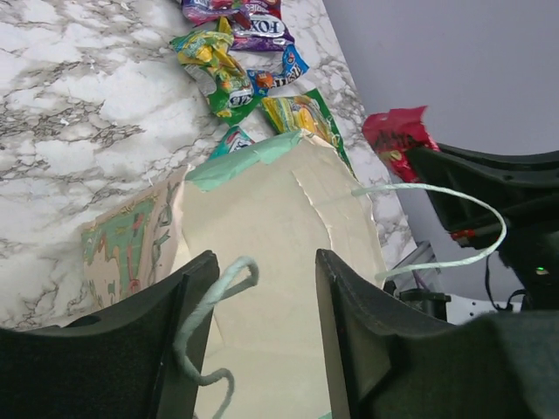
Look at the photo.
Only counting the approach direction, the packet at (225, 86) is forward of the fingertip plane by 14 in.
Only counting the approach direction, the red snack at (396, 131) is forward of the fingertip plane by 6 in.
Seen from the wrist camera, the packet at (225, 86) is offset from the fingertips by 3 in to the left.
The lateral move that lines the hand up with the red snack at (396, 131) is 4 in to the right.
